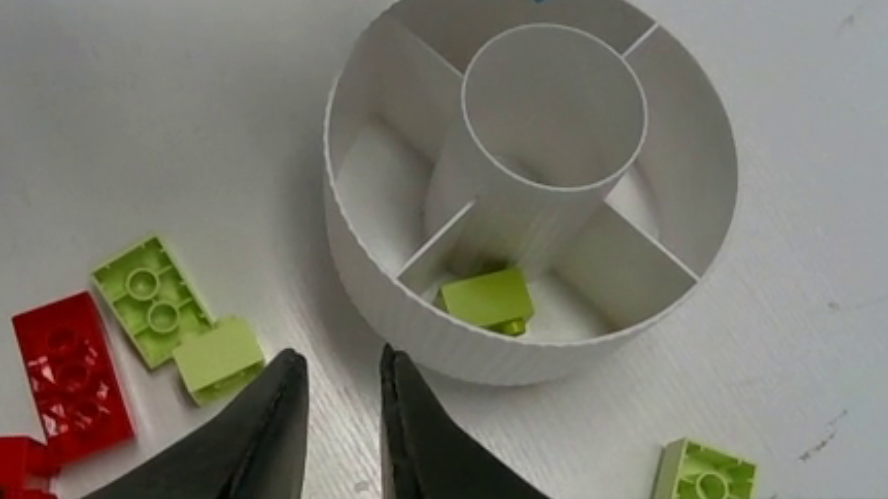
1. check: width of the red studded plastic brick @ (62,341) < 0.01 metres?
No
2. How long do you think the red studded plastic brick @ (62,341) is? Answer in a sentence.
It's 0.063 metres long.
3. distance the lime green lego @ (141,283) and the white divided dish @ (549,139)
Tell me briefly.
Approximately 0.176 metres.
